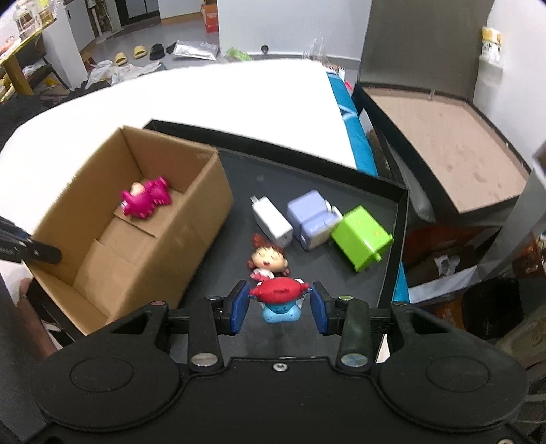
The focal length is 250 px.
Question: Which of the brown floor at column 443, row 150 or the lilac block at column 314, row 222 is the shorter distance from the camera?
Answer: Should be the lilac block.

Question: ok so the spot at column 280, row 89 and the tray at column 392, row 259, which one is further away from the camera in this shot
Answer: The spot at column 280, row 89 is more distant.

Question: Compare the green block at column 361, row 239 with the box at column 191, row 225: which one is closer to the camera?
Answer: The box, I think.

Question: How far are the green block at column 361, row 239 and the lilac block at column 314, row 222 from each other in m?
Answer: I get 0.053 metres.

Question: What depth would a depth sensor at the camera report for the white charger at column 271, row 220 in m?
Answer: The camera is 0.274 metres from the white charger at column 271, row 220.

